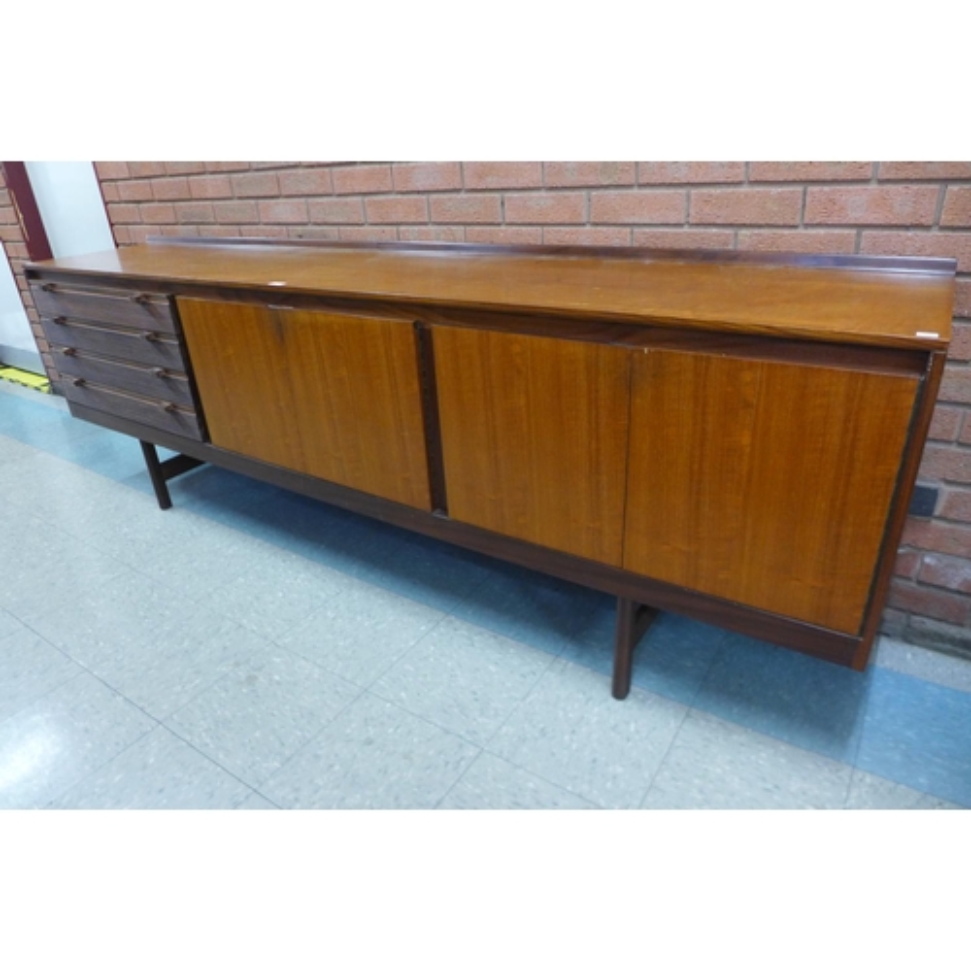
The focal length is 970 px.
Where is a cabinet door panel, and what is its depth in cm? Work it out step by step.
Pixel: (764, 480)
Edges: (632, 434), (884, 519)
Span in pixels = √((884 - 632)² + (519 - 434)²) = 266 px
Physical span ≈ 42.4 cm
Depth = focal length × physical span / span in pixels = 970 × 42.4 / 266 = 154.6 cm
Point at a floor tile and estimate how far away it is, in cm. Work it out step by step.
Pixel: (371, 764)
Edges: (261, 787), (474, 746)
Span in pixels = √((474 - 261)² + (787 - 746)²) = 217 px
Physical span ≈ 41.1 cm
Depth = focal length × physical span / span in pixels = 970 × 41.1 / 217 = 183.7 cm
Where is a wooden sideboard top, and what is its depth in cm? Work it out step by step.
Pixel: (573, 284)
Edges: (45, 261), (946, 300)
Span in pixels = √((946 - 45)² + (300 - 261)²) = 902 px
Physical span ≈ 168.1 cm
Depth = focal length × physical span / span in pixels = 970 × 168.1 / 902 = 180.8 cm
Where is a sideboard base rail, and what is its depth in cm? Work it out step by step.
Pixel: (521, 554)
Edges: (72, 414), (865, 665)
Span in pixels = √((865 - 72)² + (665 - 414)²) = 832 px
Physical span ≈ 152.5 cm
Depth = focal length × physical span / span in pixels = 970 × 152.5 / 832 = 177.8 cm
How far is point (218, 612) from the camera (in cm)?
229.5
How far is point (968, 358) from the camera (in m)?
1.805
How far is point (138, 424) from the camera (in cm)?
260.5
